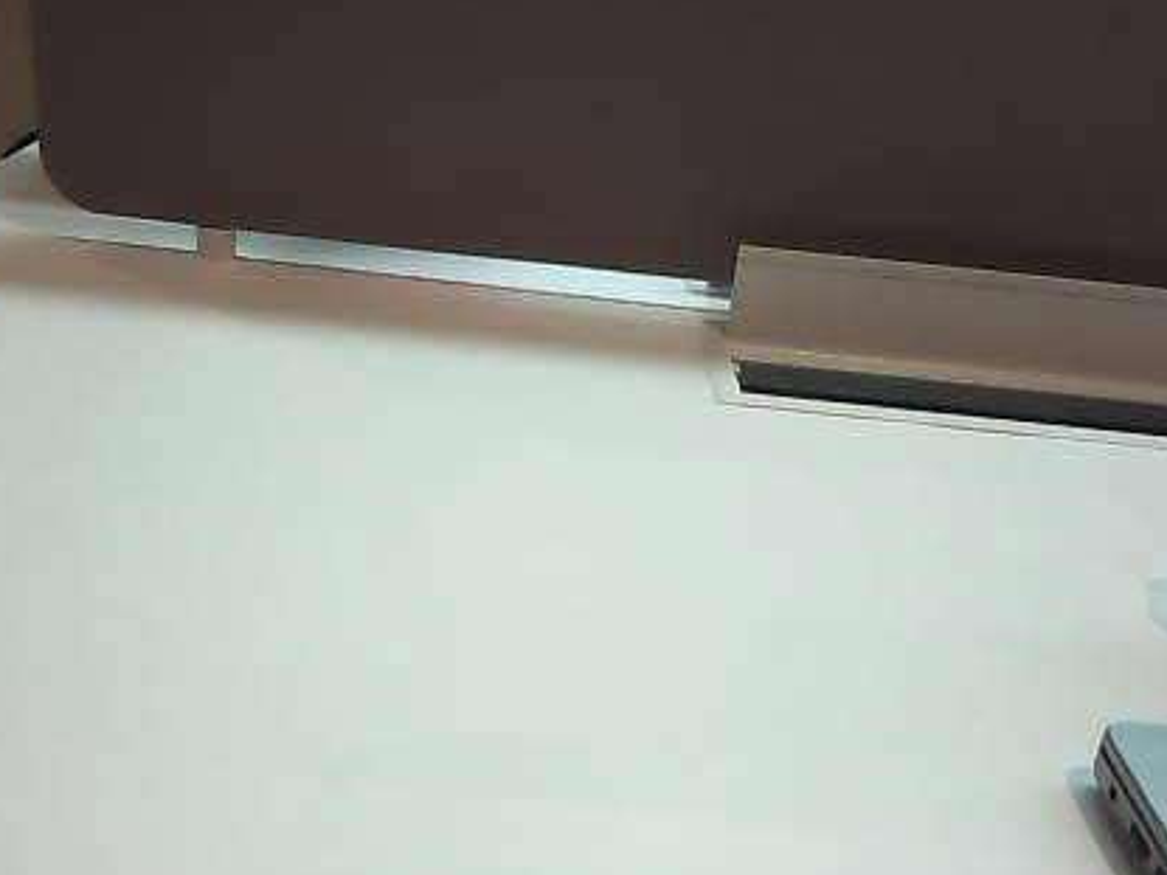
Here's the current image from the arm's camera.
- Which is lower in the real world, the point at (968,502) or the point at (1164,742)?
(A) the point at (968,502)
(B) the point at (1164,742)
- A
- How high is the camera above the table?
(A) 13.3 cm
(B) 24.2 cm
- B
